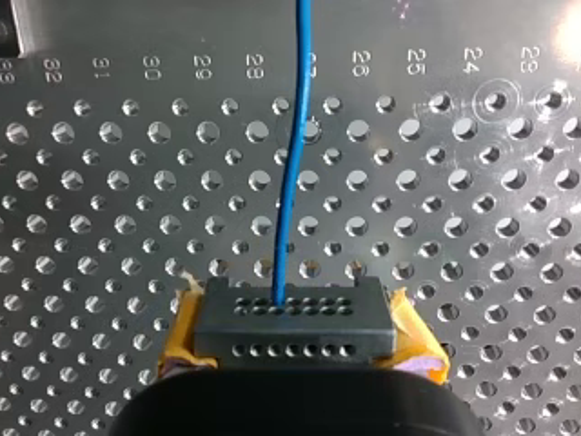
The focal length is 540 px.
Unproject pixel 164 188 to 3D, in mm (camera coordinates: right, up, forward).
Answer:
(-53, 13, 230)

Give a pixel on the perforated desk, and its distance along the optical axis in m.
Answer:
(33, 226), 0.241 m

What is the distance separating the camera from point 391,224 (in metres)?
0.227

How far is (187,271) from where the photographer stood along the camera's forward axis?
243 mm

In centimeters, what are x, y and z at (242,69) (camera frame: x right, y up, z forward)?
(-1.8, 5.6, 21.0)

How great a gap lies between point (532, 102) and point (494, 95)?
0.54 inches

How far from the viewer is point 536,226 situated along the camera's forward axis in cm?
22.2

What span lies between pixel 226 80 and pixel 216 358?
0.131 meters

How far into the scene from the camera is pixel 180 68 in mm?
212

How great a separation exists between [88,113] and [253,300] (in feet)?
0.462

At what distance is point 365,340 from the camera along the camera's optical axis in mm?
107

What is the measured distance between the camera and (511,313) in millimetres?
237

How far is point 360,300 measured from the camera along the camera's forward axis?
0.381 feet

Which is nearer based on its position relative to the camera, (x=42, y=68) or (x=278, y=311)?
(x=278, y=311)

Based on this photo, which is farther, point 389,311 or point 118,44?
point 118,44

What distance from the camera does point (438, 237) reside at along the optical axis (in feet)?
0.746

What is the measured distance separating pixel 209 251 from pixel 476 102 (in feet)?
0.406

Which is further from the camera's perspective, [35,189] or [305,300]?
[35,189]
